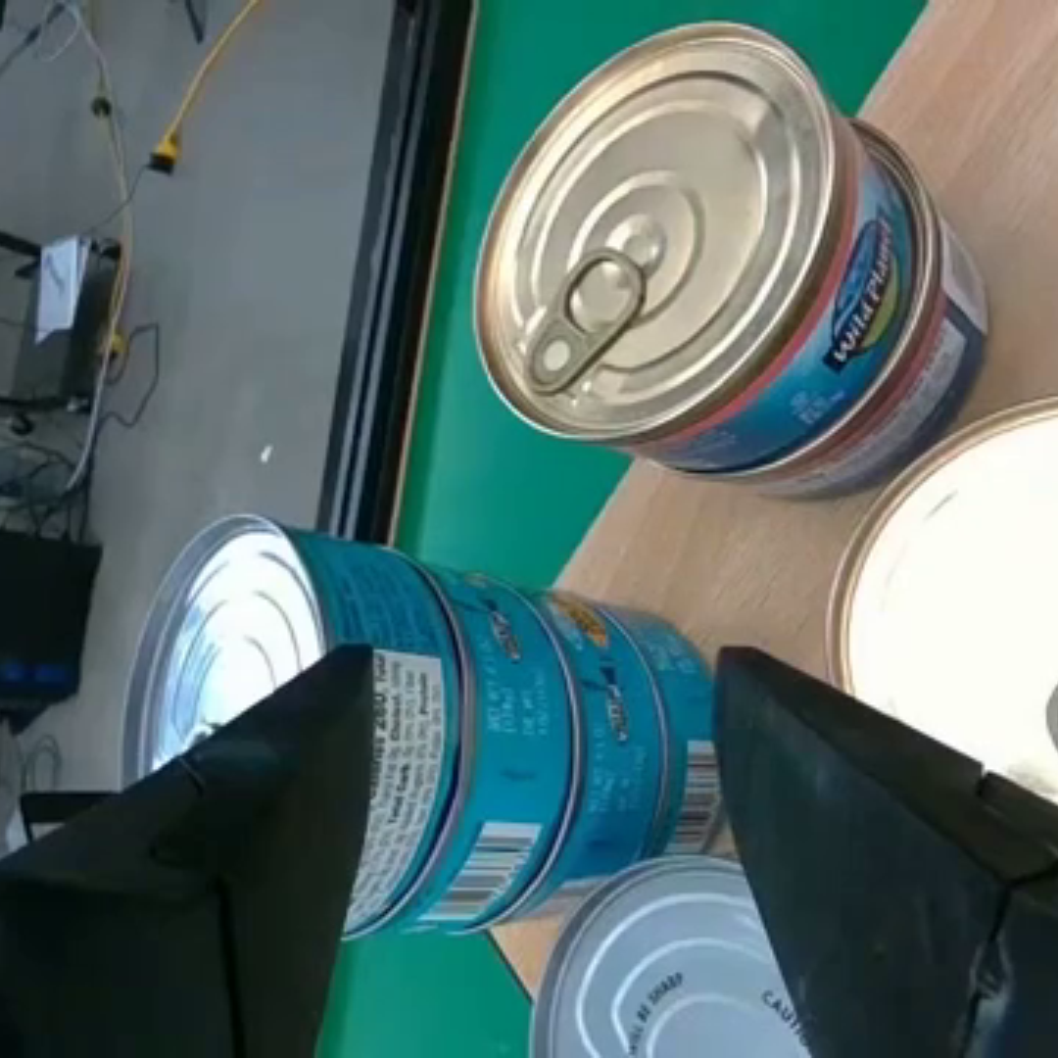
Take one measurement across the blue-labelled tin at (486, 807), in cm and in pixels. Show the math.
Real size: about 7.2 cm
Edge pixels: (472, 928), (512, 590)
Size in the image = sqrt((512 - 472)^2 + (928 - 590)^2) = 340 px
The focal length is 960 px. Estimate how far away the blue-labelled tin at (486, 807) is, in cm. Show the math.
Depth = focal length * real size / size in the image = 960 * 7.2 / 340 = 20.3 cm
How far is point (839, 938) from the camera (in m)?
0.073
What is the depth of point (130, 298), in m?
2.564
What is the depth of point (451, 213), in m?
0.437
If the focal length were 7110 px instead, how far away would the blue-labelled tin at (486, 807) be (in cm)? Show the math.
Depth = focal length * real size / size in the image = 7110 * 7.2 / 340 = 150.6 cm
